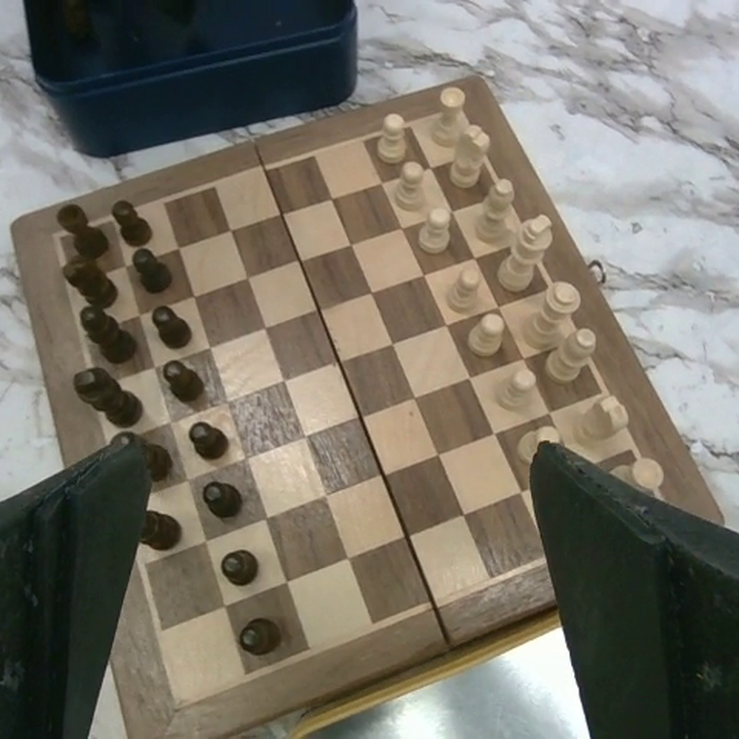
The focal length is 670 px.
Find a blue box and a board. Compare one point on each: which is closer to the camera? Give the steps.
Blue box: pixel (176, 76), depth ≈ 36.5 cm
Board: pixel (376, 468), depth ≈ 32.1 cm
Comparison: 32.1 < 36.5
Answer: board
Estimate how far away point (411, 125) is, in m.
0.387
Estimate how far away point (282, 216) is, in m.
0.368
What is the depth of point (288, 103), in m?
0.409
